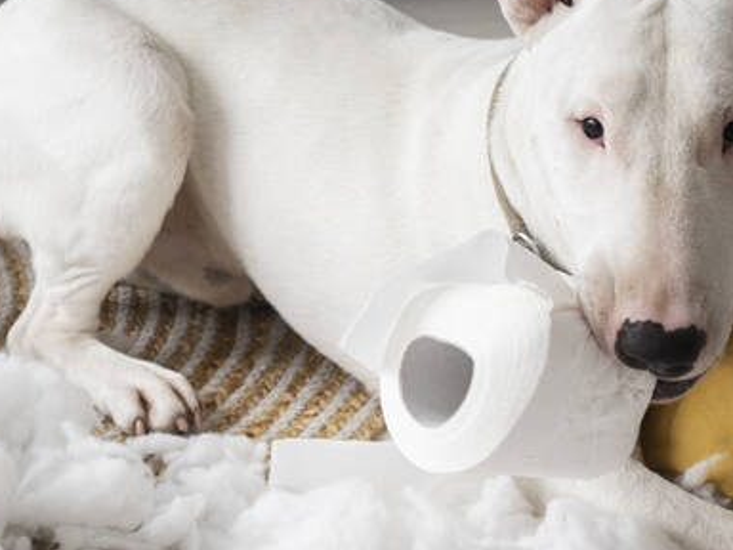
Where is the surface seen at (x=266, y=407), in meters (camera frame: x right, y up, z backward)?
(-0.09, -0.12, -1.92)

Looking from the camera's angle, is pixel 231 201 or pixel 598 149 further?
pixel 231 201

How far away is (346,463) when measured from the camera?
5.54 feet

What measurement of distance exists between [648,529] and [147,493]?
0.40 meters

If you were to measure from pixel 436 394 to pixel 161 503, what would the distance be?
1.04 ft

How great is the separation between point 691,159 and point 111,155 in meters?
0.61

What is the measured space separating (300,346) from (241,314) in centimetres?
10

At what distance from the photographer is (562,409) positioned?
1.45 meters

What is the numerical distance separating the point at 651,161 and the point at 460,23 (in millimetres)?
1524

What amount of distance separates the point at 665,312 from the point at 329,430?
0.52 metres

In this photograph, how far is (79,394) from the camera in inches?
72.4

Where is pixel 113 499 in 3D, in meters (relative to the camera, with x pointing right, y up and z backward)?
(-0.19, -0.17, -1.66)

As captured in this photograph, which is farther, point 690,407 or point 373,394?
point 373,394

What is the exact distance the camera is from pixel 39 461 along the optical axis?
1674 millimetres

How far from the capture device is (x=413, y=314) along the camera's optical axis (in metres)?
1.49

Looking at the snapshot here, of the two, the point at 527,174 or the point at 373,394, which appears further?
the point at 373,394

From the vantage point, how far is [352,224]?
1790mm

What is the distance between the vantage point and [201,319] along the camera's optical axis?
2.11m

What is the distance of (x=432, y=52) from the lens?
72.5 inches

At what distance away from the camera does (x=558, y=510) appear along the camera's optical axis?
5.19 feet

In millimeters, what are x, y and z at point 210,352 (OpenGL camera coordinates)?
(-148, -74, -2041)
